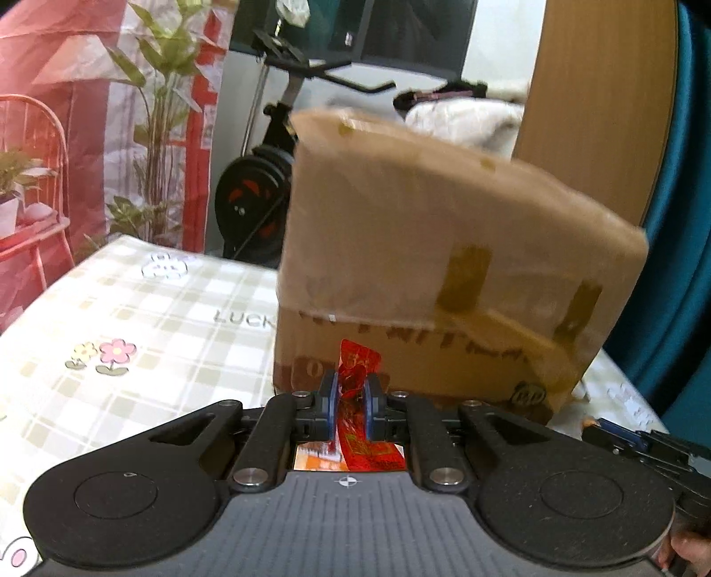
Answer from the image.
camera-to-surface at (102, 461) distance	0.05 metres
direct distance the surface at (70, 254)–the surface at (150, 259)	0.43 metres
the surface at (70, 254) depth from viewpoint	0.57 metres
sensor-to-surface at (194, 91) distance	0.69 metres
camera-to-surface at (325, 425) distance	0.09 metres
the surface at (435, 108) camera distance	0.70 metres
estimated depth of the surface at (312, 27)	1.08 metres
